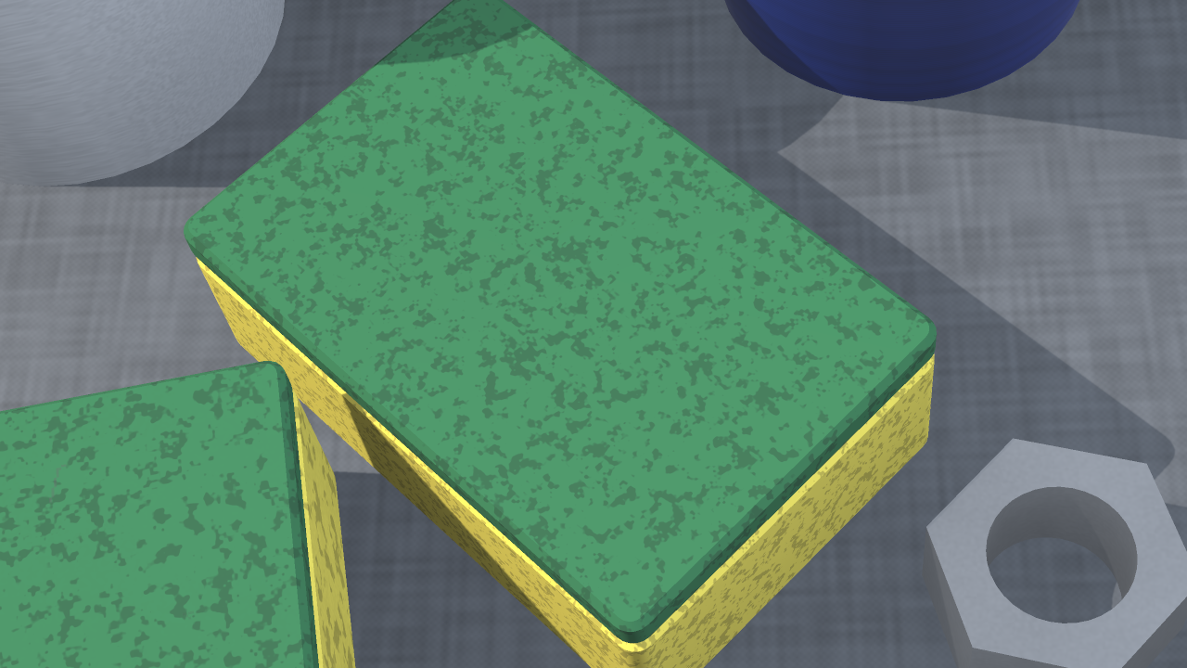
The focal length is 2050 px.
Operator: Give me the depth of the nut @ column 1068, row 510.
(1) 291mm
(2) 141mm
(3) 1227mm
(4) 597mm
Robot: (1) 291mm
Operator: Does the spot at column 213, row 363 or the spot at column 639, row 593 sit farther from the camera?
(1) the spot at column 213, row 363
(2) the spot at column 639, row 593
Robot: (1) the spot at column 213, row 363
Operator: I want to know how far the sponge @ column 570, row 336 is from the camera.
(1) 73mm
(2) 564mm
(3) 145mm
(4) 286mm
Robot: (4) 286mm
